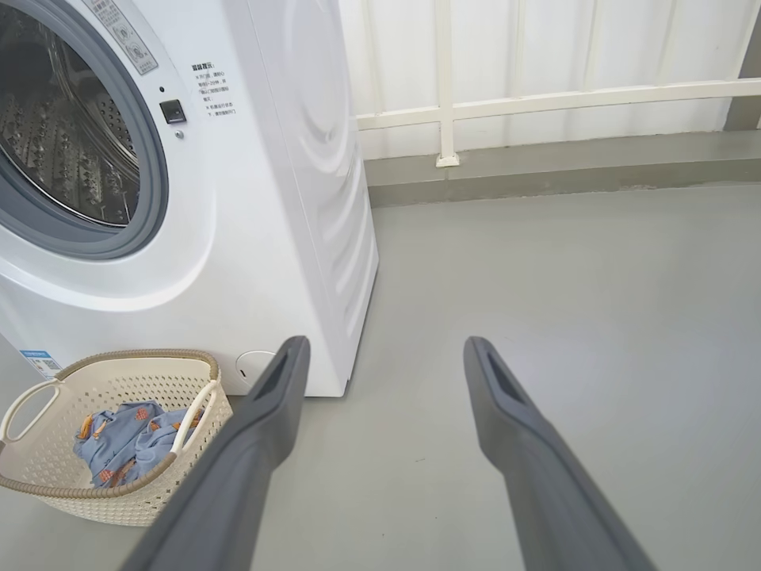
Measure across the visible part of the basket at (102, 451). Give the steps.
Real span ≈ 22.4 cm
Opposite edges: (77, 515), (143, 351)
Apparent span = √((143 − 77)² + (515 − 351)²) = 177 px
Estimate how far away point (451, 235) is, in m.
0.982
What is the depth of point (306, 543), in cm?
45.6
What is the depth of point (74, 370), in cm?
57.7
